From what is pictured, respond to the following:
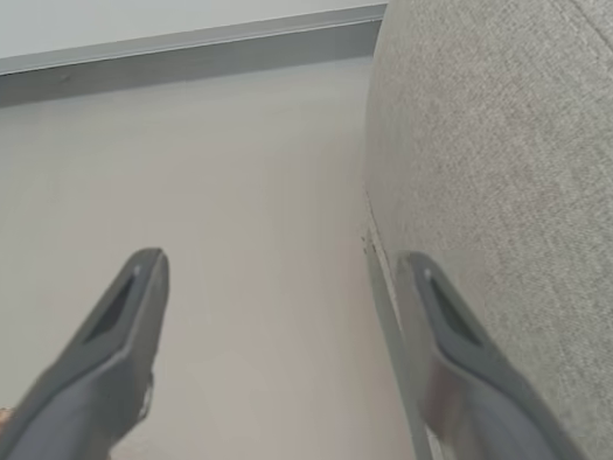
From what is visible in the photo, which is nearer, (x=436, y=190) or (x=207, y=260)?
(x=436, y=190)

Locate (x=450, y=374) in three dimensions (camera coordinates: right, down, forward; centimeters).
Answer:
(2.0, 2.1, 8.4)

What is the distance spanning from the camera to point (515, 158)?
0.199m

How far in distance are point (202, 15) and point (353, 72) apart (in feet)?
0.591

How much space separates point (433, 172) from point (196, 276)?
305mm

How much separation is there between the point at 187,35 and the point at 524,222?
1.598 feet

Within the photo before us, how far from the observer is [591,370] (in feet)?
0.540

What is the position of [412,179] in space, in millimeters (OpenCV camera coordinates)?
(50, -24, 277)

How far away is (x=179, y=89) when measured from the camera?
0.648 metres

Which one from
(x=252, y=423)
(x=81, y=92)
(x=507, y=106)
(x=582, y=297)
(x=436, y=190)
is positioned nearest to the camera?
(x=582, y=297)

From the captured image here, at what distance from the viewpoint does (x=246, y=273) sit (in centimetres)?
50.5

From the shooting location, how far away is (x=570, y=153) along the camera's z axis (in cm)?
18.1

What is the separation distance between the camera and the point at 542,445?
0.072 meters

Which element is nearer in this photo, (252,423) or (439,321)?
(439,321)

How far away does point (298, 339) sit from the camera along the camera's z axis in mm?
469

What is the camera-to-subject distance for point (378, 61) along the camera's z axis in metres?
0.325

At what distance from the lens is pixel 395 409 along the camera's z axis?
0.435 meters

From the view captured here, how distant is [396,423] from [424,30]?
286 millimetres

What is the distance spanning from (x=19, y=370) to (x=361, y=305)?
0.954ft

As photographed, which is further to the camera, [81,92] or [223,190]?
[81,92]

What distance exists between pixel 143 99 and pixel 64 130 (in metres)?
0.094

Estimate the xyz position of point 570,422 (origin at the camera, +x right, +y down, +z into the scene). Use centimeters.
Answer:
(7.5, 5.5, 17.0)

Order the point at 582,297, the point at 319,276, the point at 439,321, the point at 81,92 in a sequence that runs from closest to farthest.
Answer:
the point at 439,321 → the point at 582,297 → the point at 319,276 → the point at 81,92
